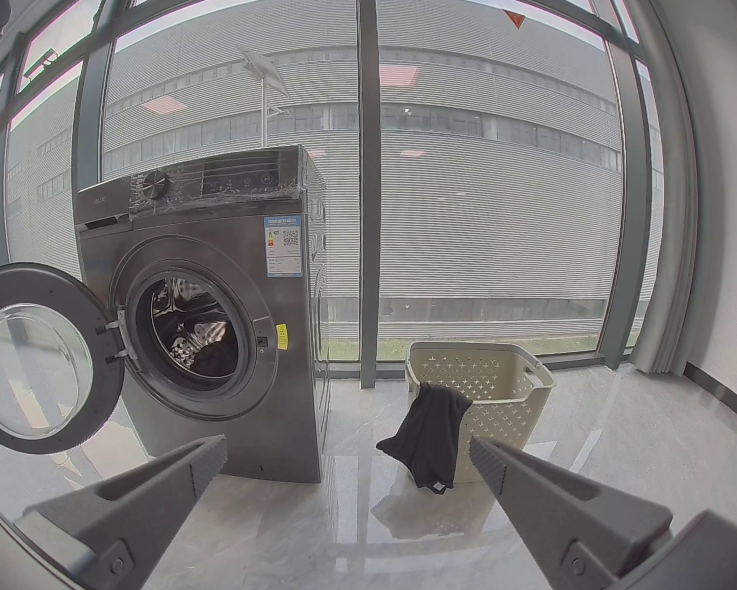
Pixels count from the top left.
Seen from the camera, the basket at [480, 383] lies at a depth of 0.82 m.
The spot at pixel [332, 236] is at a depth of 1.06 m.
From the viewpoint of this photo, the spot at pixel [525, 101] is 0.92 m away.
